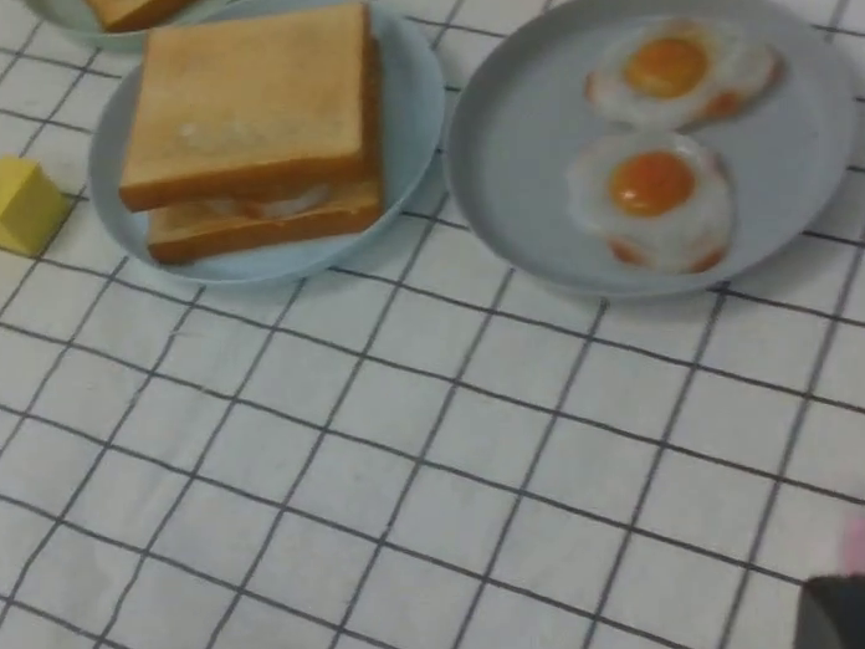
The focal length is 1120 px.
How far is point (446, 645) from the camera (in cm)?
45.1
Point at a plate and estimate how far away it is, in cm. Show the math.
Pixel: (525, 123)
Edges: (446, 139), (851, 139)
Size in pixels = 851 - 446 = 405 px
Actual size ~ 18.7 cm
Depth = focal length * actual size / size in pixels = 1120 * 18.7 / 405 = 51.7 cm
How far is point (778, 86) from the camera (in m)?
0.543
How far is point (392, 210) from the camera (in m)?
0.535
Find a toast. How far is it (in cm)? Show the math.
Pixel: (247, 129)
Edges: (131, 124), (367, 93)
Size in pixels = sqrt((367 - 131)**2 + (124 - 93)**2) = 238 px
Actual size ~ 11.9 cm
Depth = focal length * actual size / size in pixels = 1120 * 11.9 / 238 = 56.0 cm
